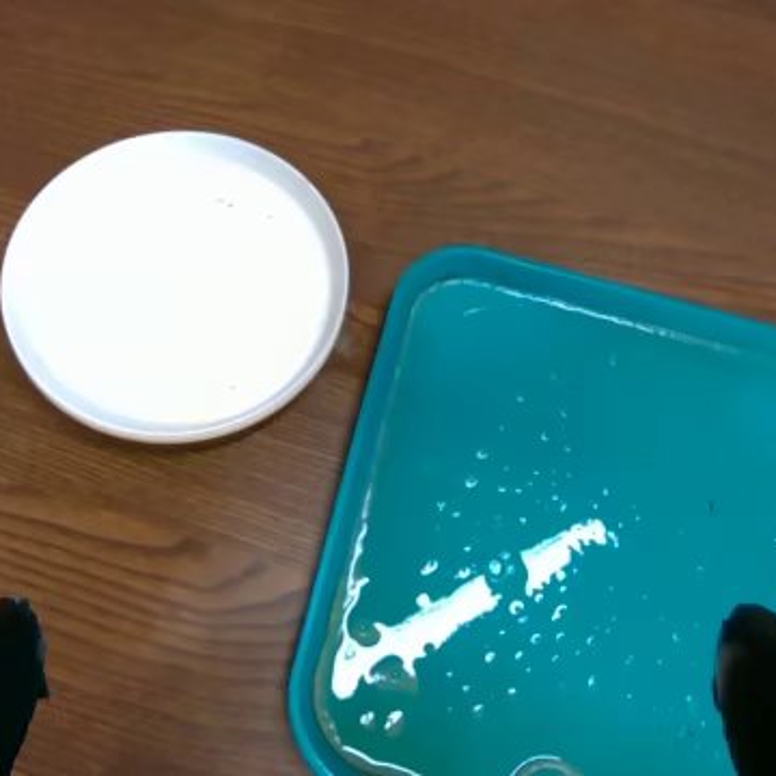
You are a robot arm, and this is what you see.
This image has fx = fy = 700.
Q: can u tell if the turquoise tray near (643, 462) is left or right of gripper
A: right
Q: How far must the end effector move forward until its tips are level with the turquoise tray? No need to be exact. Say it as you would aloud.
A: two hundred sixty-seven millimetres
